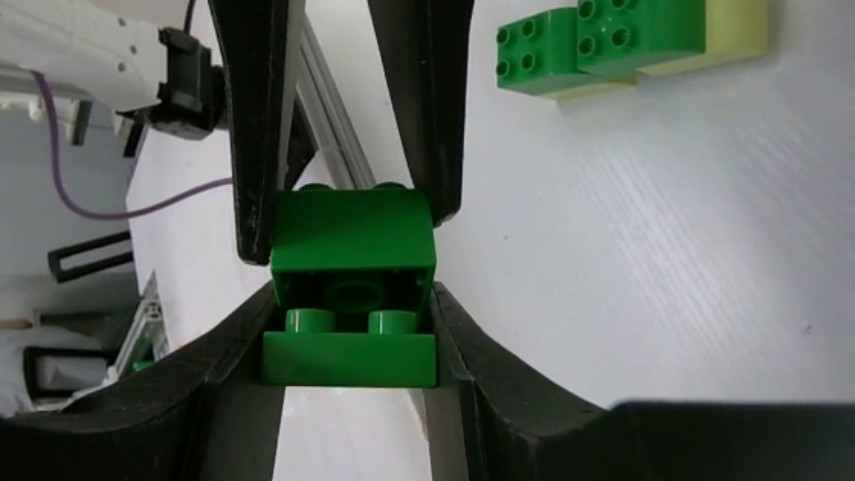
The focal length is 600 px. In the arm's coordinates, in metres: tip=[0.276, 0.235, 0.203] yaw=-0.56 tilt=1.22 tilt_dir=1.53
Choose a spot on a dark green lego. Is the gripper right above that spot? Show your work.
Dark green lego: pixel (538, 46)
Spot straight below the gripper: (714, 283)
Error right in the image ≈ -0.055 m
Error up in the image ≈ 0.112 m
Image right, in the arm's axes = (cos(yaw), sin(yaw)) = (cos(-0.56), sin(-0.56)) = (0.847, -0.531)
Image up, in the arm's axes = (-sin(yaw), cos(yaw)) = (0.531, 0.847)
Move = error right × image right + error up × image up = -0.055 × (0.847, -0.531) + 0.112 × (0.531, 0.847) = (0.013, 0.124) m
New position = tip + move = (0.276, 0.235) + (0.013, 0.124) = (0.289, 0.359) m
Length of the move = √(0.013² + 0.124²) = 0.125 m
Lined up (within 0.02 m)? 0.125 ≥ 0.02, so no
